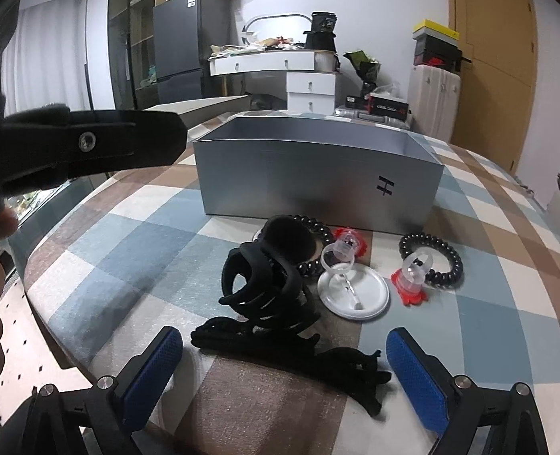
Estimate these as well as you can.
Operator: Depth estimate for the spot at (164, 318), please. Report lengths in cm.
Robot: The depth is 12.1 cm.
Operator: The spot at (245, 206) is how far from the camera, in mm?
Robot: I'd estimate 194 mm.
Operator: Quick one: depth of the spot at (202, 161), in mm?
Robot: About 177 mm from the camera.
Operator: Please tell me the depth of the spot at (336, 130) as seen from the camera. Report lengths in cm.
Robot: That's 23.9 cm.
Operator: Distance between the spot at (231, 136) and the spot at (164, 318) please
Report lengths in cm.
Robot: Looks like 17.9 cm.
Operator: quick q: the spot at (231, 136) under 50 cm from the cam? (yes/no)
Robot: yes
